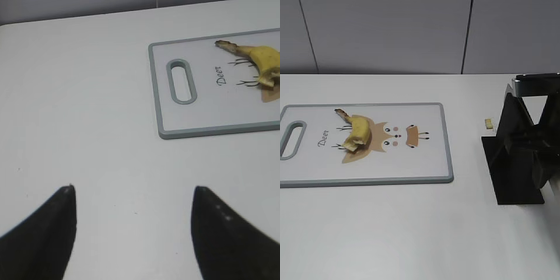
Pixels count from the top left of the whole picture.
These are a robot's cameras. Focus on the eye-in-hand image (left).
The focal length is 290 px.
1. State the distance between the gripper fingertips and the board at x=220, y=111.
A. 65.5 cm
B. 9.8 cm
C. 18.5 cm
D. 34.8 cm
D. 34.8 cm
